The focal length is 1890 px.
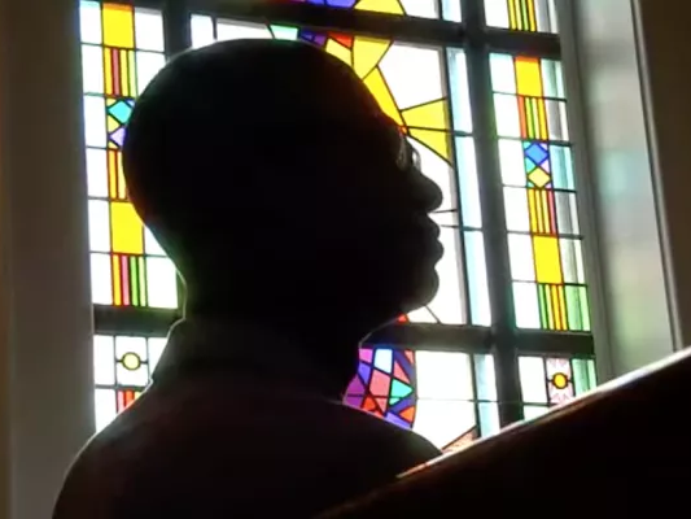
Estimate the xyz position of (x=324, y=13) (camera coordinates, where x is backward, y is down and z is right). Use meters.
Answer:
(-4.11, -0.54, -0.05)

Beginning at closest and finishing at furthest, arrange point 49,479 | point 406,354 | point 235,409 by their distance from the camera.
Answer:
point 235,409
point 49,479
point 406,354

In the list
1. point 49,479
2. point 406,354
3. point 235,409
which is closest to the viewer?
point 235,409

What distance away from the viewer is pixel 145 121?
96cm

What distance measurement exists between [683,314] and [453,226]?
55 centimetres

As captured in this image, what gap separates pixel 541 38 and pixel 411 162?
3419mm

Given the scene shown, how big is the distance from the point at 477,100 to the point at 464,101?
34 mm

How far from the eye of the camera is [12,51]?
3.39 metres

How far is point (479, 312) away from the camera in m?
4.01

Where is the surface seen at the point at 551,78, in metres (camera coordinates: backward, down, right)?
(-4.30, -0.41, 0.47)

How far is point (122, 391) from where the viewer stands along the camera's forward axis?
345cm

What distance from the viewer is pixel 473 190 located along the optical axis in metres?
4.11

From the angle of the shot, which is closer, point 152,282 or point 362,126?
point 362,126

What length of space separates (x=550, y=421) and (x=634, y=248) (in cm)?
359

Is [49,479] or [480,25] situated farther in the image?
[480,25]

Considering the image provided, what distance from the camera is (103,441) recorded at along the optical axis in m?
0.87

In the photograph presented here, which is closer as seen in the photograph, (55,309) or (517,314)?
(55,309)

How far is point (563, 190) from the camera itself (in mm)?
4201

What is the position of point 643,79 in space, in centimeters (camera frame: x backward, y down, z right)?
(-403, -38, 64)

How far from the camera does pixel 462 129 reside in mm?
4153

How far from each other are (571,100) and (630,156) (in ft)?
0.84

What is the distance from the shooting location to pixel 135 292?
3.59 m

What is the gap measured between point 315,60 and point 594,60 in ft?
11.0
